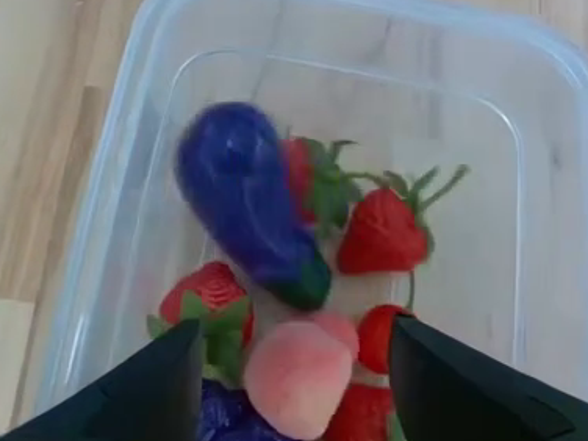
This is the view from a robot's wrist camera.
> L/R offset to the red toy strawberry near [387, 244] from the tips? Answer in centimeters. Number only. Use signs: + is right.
3.7
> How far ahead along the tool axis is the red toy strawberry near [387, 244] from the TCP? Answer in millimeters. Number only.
63
